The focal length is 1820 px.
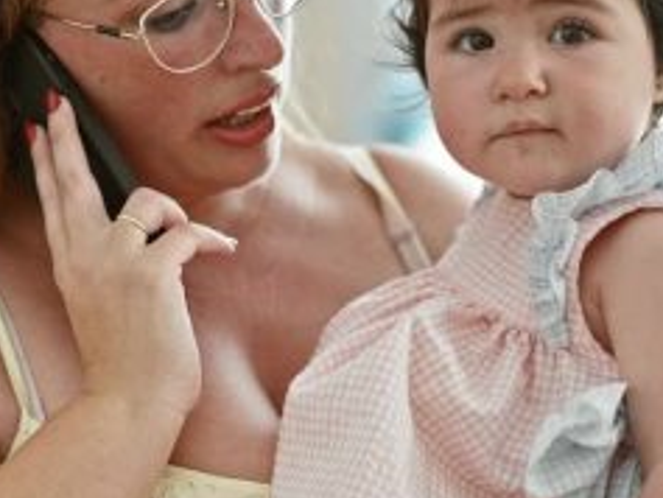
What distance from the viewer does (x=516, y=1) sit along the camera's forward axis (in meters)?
1.26

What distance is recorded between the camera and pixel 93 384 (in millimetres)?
1305

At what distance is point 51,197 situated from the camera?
4.63 ft

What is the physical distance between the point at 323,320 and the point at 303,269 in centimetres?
6

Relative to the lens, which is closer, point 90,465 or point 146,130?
point 90,465

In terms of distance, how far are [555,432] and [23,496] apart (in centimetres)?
36

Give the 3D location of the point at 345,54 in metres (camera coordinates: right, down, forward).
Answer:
(0.03, -0.43, 4.08)

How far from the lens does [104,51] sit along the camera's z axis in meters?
1.43

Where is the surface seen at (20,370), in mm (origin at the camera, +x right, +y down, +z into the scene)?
(-236, 93, 1371)

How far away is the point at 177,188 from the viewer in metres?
1.53

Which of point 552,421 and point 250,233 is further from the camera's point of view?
point 250,233

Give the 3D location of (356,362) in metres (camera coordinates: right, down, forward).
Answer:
(0.02, 0.08, 1.30)

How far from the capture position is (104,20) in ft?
4.66

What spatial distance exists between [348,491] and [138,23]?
41 centimetres

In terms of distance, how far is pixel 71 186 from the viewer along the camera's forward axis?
140 cm

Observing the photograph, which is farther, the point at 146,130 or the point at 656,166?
the point at 146,130

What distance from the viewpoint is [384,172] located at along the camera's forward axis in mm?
1716

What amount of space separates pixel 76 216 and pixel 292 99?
51cm

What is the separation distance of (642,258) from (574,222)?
0.19 ft

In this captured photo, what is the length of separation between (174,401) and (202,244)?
143mm

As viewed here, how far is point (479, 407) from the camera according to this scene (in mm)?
1275
